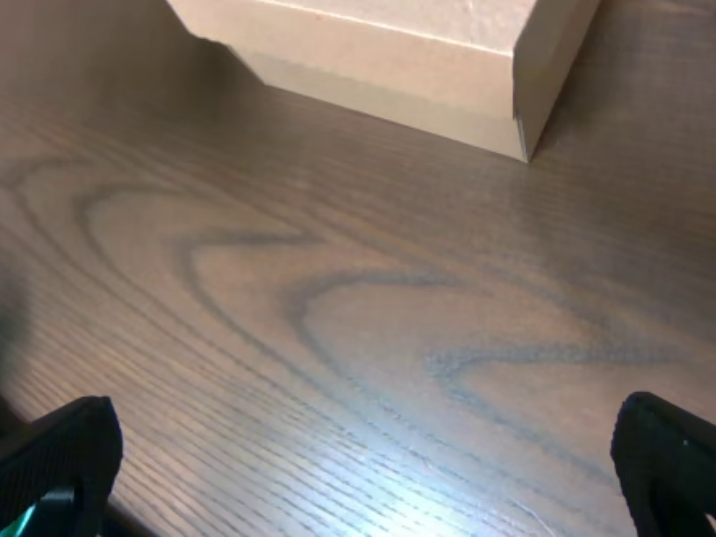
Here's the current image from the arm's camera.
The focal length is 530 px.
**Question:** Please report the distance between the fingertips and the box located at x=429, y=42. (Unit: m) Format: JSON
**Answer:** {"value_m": 0.160}

